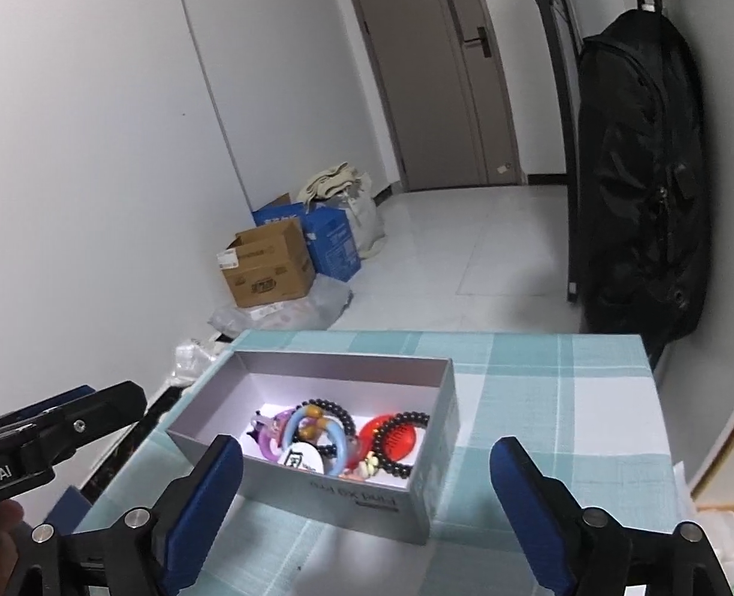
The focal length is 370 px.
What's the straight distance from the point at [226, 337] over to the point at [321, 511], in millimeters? 1120 millimeters
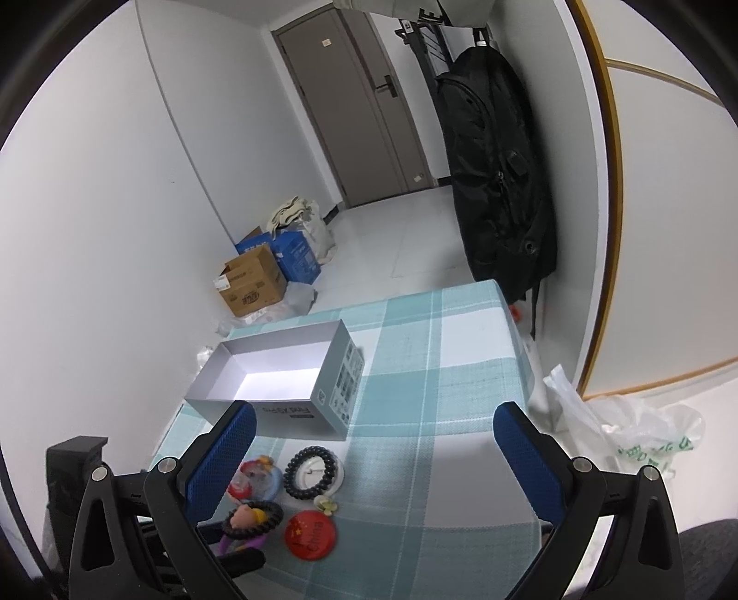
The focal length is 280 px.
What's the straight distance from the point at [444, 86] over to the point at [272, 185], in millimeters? 1647 millimeters
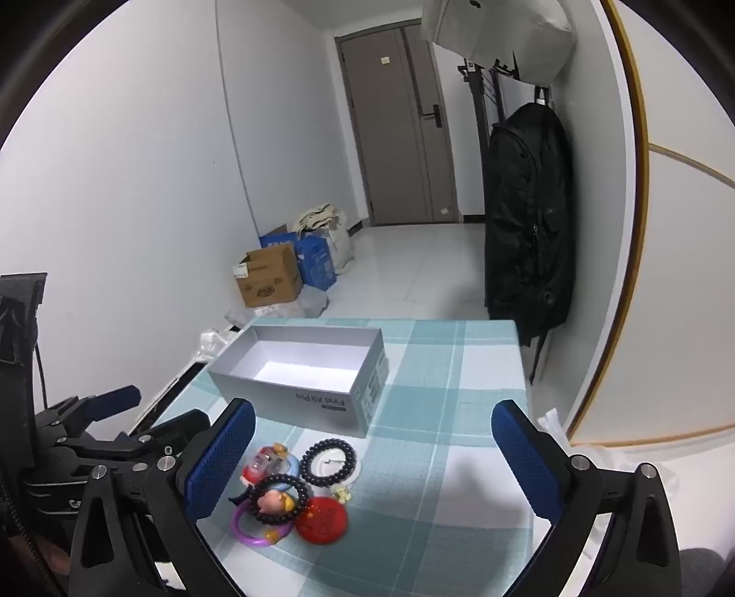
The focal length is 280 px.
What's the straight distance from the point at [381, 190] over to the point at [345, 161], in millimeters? 432 millimeters
